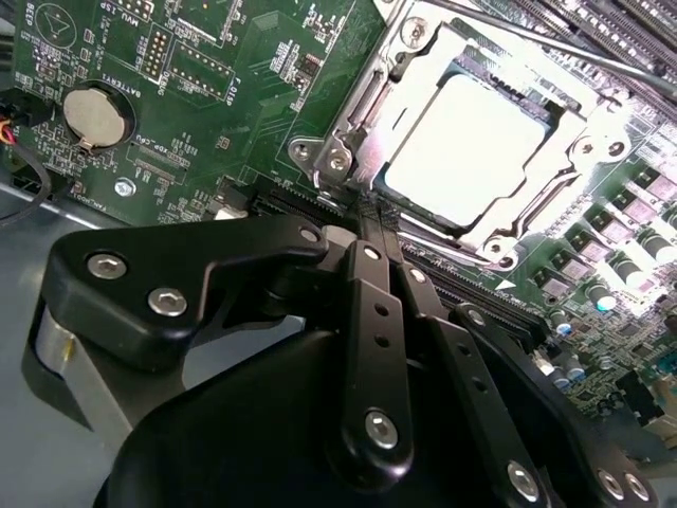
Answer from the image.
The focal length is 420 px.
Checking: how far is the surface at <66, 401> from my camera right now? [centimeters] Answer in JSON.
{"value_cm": 7.7}
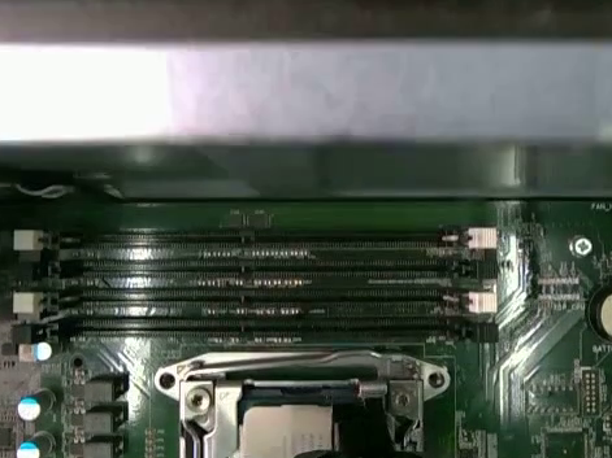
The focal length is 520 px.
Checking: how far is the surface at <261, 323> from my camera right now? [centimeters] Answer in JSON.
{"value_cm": 18.1}
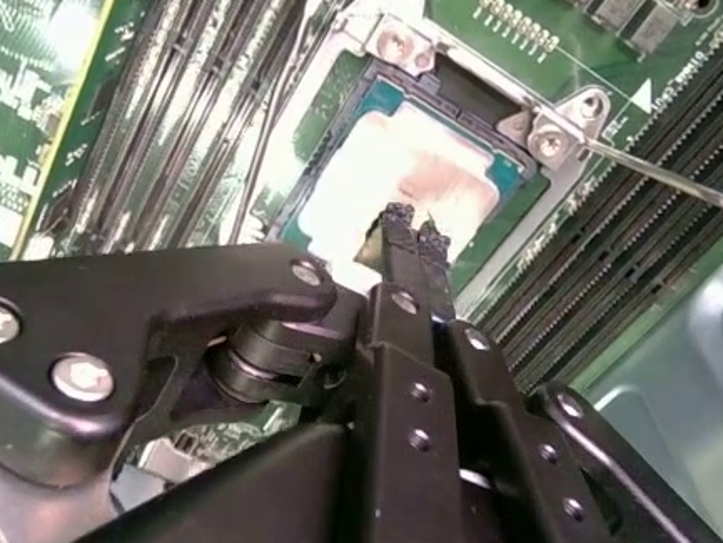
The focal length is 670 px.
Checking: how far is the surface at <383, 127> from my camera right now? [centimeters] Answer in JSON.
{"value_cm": 16.7}
